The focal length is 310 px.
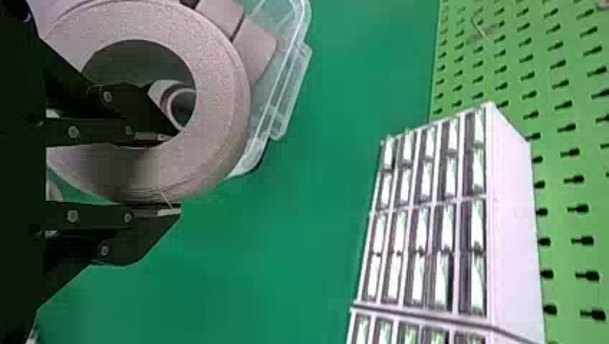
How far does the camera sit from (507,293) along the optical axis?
390 millimetres

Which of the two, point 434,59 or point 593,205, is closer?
point 593,205

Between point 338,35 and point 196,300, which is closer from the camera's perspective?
point 196,300

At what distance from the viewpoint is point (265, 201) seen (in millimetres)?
464

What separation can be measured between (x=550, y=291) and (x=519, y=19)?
1.998 ft

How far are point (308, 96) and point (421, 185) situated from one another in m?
0.252

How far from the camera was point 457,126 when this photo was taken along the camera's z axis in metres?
0.512

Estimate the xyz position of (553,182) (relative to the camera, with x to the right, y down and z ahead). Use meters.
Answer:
(0.407, 0.013, 0.503)

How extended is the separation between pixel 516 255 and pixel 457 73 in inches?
20.79

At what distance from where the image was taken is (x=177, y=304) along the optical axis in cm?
36.3

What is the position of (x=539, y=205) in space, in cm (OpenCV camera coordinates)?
(38.3, 5.1, 50.4)

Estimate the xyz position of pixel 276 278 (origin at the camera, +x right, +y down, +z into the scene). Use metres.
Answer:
(-0.042, 0.150, 0.447)

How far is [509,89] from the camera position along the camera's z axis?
645mm

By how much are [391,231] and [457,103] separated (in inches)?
16.34

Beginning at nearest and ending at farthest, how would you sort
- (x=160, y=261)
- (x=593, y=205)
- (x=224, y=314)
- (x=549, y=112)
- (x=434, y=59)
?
(x=160, y=261) → (x=224, y=314) → (x=593, y=205) → (x=549, y=112) → (x=434, y=59)

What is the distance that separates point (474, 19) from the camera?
825 mm

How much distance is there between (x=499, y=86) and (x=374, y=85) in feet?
0.888

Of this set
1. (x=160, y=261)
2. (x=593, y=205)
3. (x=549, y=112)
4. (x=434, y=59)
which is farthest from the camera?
(x=434, y=59)

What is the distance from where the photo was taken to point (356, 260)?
1.793ft

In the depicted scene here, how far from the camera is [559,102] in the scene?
55.4 centimetres

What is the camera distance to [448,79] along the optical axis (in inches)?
31.53

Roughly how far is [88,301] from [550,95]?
77.9 centimetres

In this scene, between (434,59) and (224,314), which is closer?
(224,314)
